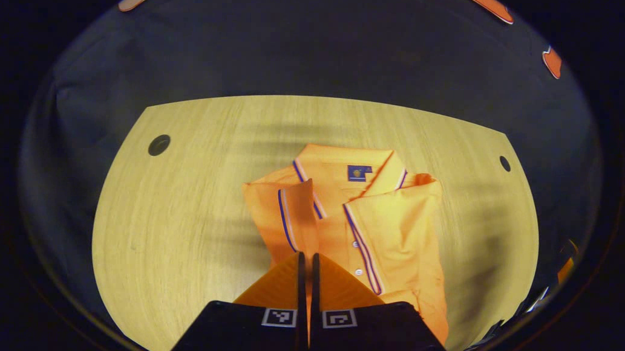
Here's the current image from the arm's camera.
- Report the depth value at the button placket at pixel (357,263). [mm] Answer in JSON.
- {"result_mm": 223}
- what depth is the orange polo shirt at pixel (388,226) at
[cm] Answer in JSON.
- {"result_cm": 24.7}
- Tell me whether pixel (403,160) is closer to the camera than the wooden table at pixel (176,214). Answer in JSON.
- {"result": false}
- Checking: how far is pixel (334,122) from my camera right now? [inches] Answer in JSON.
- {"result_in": 14.1}
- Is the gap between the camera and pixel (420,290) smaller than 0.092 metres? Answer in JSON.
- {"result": false}
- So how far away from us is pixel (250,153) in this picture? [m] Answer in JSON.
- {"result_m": 0.312}
